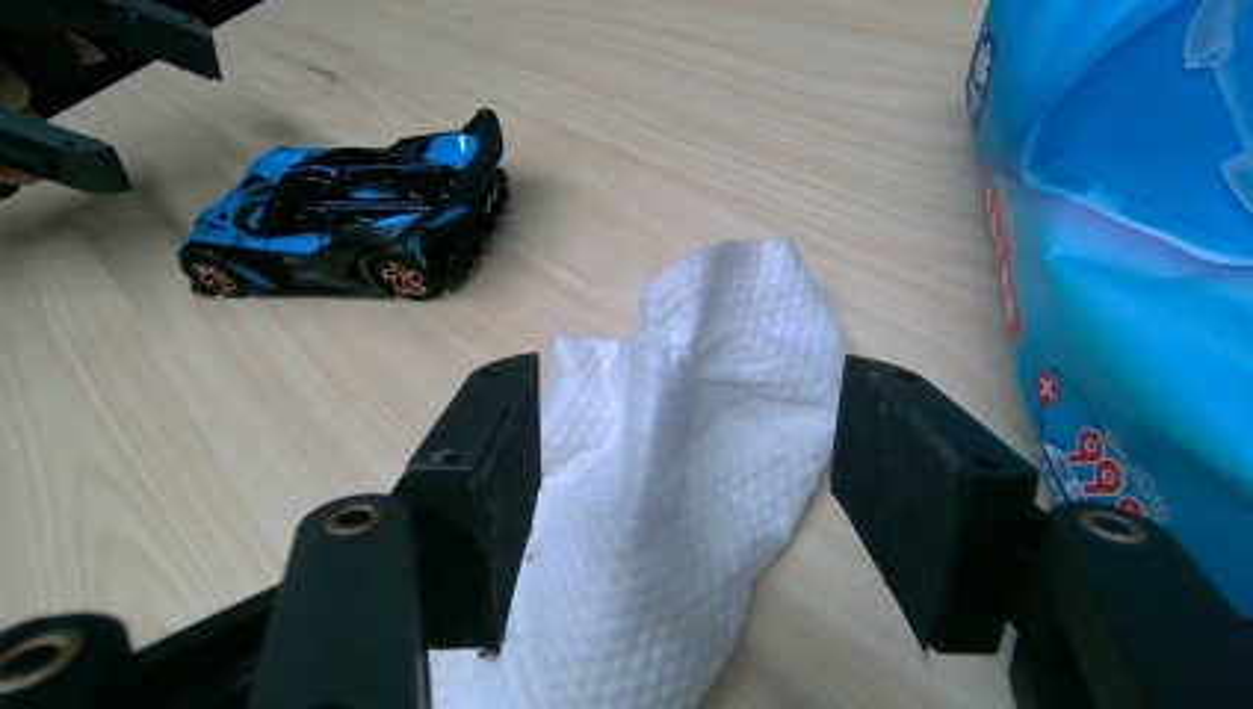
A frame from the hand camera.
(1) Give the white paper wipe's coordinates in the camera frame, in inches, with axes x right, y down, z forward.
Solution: [0.7, 0.6, 6.5]
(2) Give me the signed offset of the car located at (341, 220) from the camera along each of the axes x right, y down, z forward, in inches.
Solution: [-4.0, -1.9, 9.1]
